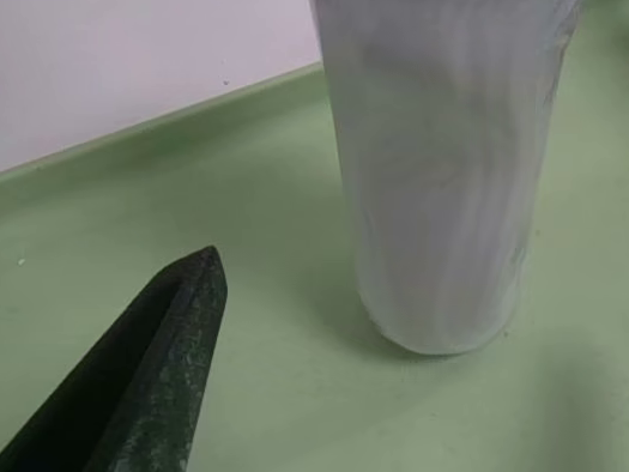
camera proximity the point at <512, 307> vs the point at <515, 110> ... the point at <515, 110>
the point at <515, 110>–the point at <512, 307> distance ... 79 millimeters
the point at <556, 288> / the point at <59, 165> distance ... 133 millimeters
